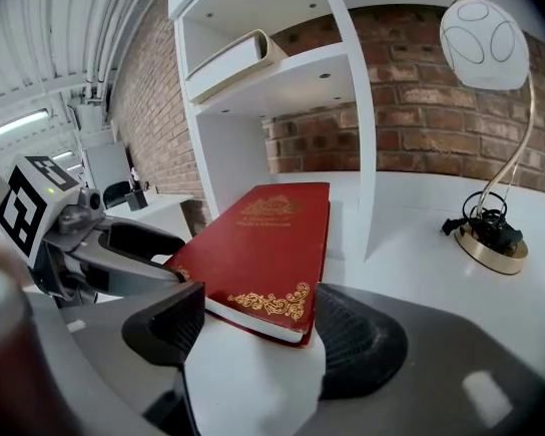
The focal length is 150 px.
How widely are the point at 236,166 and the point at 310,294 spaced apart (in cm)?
31.2

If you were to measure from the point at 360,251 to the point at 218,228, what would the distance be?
0.174 meters

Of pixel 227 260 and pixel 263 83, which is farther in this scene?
pixel 263 83

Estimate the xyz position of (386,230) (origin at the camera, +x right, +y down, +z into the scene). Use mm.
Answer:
(201, 24, 238)

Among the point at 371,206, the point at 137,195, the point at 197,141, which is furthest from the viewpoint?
the point at 137,195

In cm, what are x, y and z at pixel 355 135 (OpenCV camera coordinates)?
(23.1, -22.1, 35.9)

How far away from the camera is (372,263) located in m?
0.184

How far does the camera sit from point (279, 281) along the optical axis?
0.105m

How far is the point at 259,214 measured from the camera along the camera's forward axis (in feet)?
0.532

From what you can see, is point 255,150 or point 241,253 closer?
point 241,253

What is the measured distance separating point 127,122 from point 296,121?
208.4 cm

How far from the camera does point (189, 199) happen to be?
3.151 ft

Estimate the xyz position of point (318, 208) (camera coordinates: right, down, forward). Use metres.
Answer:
(0.048, -0.009, 0.157)

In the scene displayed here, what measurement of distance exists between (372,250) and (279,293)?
17.8 centimetres

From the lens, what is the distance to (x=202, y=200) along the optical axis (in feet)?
2.869

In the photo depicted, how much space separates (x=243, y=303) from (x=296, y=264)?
0.153 ft

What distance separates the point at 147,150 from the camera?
3.445 feet

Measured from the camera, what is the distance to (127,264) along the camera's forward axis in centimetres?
8.6

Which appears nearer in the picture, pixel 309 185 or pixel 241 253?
pixel 241 253

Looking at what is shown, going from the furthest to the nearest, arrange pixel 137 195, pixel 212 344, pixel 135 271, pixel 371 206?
1. pixel 137 195
2. pixel 371 206
3. pixel 212 344
4. pixel 135 271

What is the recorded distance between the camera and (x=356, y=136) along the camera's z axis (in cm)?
35.9

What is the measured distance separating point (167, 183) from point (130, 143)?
1098 millimetres

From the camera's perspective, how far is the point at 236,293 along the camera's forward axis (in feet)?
0.328
